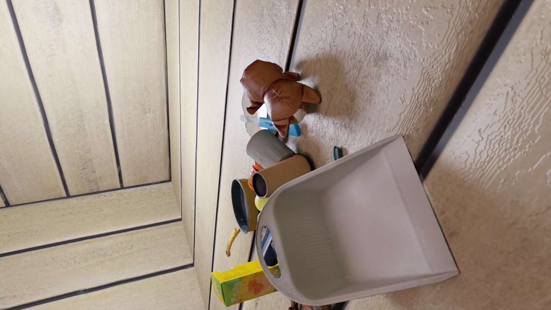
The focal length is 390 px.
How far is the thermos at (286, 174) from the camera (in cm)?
90.2
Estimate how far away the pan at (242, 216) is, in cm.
145.0
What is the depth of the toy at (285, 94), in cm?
88.7
